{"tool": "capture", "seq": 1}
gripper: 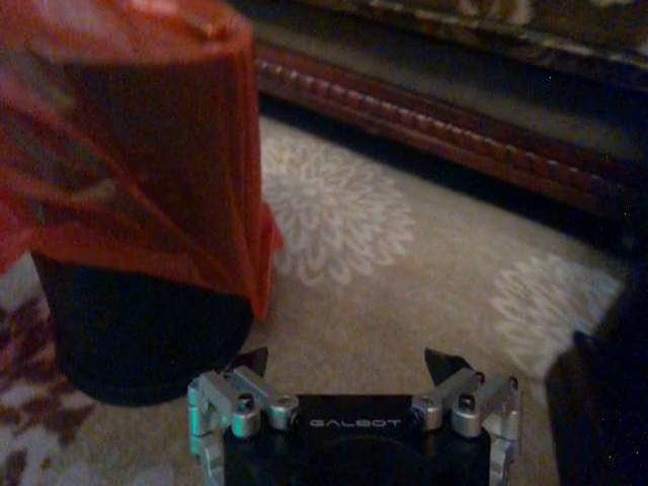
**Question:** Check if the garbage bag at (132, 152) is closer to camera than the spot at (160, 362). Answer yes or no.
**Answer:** yes

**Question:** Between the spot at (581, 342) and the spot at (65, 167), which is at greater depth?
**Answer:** the spot at (581, 342)

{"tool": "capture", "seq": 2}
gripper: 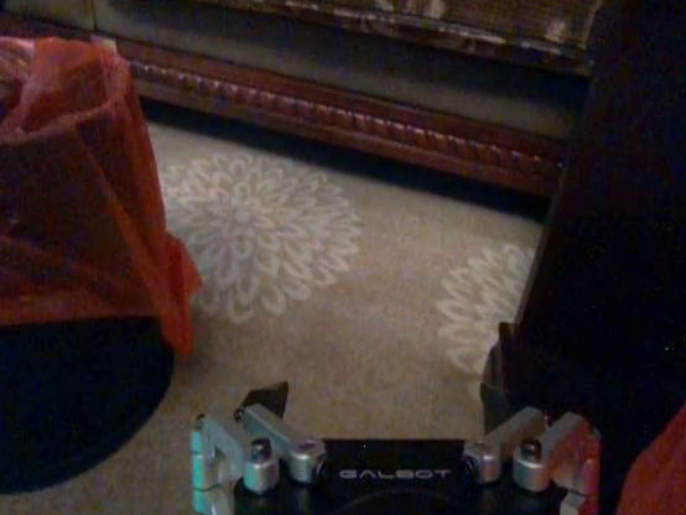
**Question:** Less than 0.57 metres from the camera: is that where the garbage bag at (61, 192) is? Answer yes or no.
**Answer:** yes

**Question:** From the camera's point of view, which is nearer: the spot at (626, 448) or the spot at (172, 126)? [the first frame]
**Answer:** the spot at (172, 126)

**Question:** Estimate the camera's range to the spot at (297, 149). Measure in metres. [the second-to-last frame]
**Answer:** ~0.827 metres

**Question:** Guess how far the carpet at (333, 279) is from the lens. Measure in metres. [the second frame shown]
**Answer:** ~0.668 metres

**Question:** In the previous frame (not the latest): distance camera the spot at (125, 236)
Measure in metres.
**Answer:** ~0.269 metres

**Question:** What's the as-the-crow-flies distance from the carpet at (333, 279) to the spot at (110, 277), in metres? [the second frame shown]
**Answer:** ~0.351 metres

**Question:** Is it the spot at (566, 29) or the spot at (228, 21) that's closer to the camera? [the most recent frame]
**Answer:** the spot at (566, 29)

